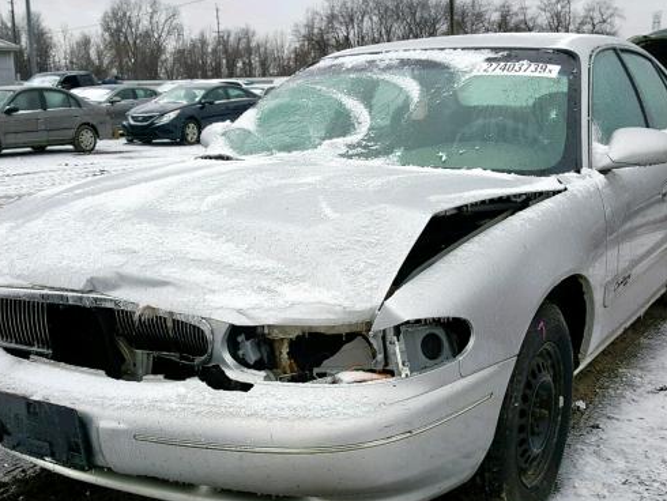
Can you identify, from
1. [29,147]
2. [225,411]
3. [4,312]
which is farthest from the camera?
[29,147]

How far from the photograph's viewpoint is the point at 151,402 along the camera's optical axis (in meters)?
2.01

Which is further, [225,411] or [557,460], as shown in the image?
[557,460]

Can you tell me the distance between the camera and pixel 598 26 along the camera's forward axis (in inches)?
3191

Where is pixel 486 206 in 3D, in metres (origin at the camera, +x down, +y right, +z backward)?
(-0.14, 0.49, -2.62)

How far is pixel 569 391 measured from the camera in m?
2.70

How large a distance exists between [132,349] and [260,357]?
383 mm

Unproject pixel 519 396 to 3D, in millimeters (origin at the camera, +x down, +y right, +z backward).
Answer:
(422, 535, -2327)

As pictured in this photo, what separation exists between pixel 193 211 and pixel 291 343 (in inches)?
27.4

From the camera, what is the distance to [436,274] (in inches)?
84.0

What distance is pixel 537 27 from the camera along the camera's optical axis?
74.1m

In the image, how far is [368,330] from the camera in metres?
2.02

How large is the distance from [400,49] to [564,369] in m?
1.89

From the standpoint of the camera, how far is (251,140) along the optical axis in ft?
12.3

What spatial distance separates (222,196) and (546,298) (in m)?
1.11

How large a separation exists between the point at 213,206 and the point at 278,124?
1.25m

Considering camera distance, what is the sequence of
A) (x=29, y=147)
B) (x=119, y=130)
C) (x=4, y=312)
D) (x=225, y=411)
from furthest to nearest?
(x=119, y=130)
(x=29, y=147)
(x=4, y=312)
(x=225, y=411)

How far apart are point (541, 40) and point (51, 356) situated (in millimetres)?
2487

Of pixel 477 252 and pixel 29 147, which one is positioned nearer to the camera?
pixel 477 252

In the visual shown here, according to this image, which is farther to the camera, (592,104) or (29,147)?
(29,147)

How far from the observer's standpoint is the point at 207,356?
2.07 metres

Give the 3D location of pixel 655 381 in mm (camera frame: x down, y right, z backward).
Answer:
(612, 1498, -3782)

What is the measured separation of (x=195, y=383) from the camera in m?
2.04
